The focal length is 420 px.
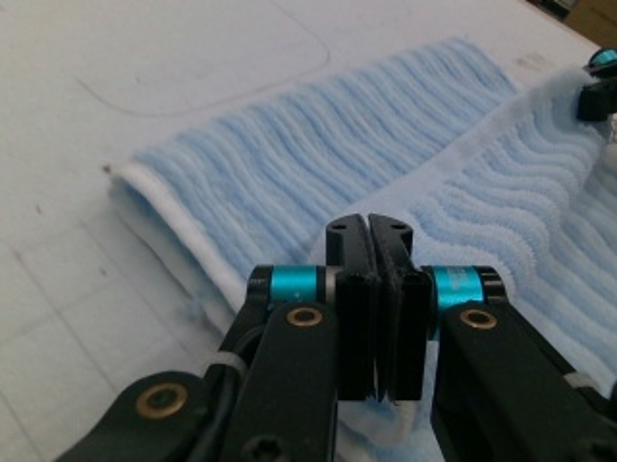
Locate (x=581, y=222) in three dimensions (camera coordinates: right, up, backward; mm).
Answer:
(144, 5, -214)

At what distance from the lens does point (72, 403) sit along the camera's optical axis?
10.7cm

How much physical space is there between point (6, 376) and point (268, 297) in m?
0.075

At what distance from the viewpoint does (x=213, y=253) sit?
0.128 m

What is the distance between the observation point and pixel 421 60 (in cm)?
24.8

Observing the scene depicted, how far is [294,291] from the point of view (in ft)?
0.276

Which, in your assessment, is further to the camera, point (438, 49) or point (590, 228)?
point (438, 49)

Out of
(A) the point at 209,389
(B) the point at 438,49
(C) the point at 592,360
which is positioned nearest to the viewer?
(A) the point at 209,389

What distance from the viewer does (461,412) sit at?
0.069 metres

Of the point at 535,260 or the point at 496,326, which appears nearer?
the point at 496,326

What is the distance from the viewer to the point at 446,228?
16.4 centimetres

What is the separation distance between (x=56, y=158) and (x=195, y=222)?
6.2 centimetres

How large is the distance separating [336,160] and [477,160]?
70mm

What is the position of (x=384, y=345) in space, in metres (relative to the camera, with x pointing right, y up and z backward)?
(0.015, -0.023, -0.083)

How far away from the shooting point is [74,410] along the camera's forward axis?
106 mm

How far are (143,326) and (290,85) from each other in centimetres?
14.9

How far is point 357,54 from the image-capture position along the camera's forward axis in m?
0.265
